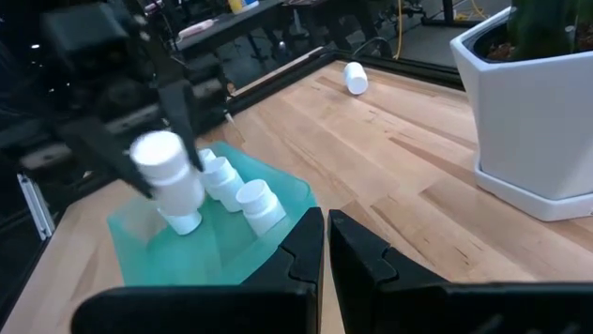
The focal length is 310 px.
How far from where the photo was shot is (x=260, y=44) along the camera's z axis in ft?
13.52

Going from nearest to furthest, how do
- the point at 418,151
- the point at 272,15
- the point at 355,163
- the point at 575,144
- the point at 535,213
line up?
the point at 575,144, the point at 535,213, the point at 418,151, the point at 355,163, the point at 272,15

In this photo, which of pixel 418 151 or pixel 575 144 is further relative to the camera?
pixel 418 151

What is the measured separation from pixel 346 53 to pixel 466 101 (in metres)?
0.40

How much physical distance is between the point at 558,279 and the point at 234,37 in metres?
1.18

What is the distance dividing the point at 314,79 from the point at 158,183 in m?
0.57

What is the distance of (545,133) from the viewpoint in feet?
0.66

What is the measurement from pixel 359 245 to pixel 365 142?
0.37 metres

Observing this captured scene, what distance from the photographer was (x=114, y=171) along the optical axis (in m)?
0.23

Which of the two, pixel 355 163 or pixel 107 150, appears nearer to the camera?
pixel 107 150

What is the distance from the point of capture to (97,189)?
2.298ft

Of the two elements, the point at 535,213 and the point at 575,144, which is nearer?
the point at 575,144

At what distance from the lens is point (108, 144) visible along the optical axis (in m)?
0.23

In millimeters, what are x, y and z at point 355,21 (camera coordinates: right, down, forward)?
(639, -1588, 3273)

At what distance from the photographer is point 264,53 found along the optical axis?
4002 millimetres

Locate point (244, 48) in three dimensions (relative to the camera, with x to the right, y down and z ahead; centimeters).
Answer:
(-73.9, -168.7, 430.1)

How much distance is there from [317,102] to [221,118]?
0.25 m

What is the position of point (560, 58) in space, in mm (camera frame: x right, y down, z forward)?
(152, -62, 170)

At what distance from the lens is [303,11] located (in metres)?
2.50

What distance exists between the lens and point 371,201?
33.5 cm

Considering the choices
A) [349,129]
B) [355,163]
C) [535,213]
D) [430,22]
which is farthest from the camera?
[430,22]

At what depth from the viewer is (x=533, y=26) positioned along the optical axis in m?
0.20

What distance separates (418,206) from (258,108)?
0.50 m
